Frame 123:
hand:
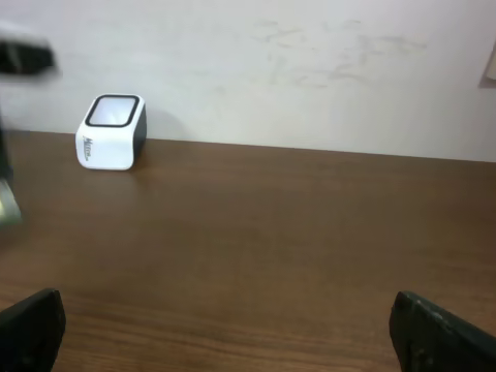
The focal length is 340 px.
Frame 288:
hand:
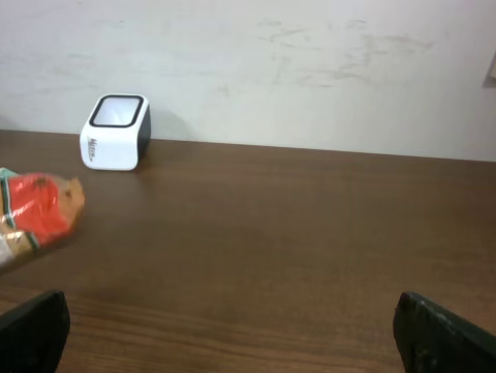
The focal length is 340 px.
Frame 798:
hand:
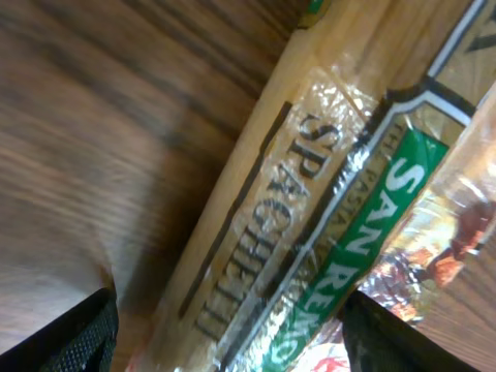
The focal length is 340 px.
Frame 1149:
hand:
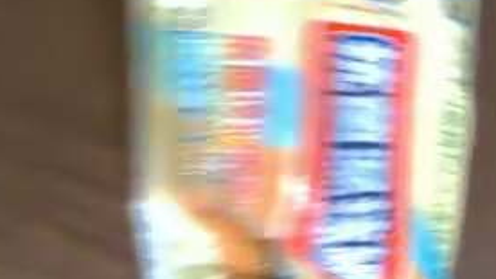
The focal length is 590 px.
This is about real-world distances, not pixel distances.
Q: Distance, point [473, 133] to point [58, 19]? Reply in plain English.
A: approx 16.9 centimetres
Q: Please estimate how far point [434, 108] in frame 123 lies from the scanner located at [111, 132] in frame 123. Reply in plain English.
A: I'd say 52.6 centimetres.
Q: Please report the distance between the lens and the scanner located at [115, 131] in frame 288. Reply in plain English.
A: Its depth is about 50.0 centimetres.
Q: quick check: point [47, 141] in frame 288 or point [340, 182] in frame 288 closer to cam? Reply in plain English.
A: That would be point [340, 182] in frame 288.
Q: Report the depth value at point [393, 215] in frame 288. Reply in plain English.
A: It's roughly 45.2 centimetres from the lens.
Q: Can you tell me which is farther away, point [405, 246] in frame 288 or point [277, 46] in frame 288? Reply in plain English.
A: That's point [277, 46] in frame 288.
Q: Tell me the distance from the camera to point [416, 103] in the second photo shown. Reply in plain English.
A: Depth: 57.3 centimetres.
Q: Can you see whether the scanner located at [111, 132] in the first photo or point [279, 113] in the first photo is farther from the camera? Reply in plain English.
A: I'd go with point [279, 113] in the first photo.
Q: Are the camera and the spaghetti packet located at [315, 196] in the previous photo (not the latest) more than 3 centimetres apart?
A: Yep.
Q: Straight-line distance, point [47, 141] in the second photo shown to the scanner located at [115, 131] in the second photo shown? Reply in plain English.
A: My estimate is 20.8 centimetres.
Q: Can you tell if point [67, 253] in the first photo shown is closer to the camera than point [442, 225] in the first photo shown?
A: Yep.
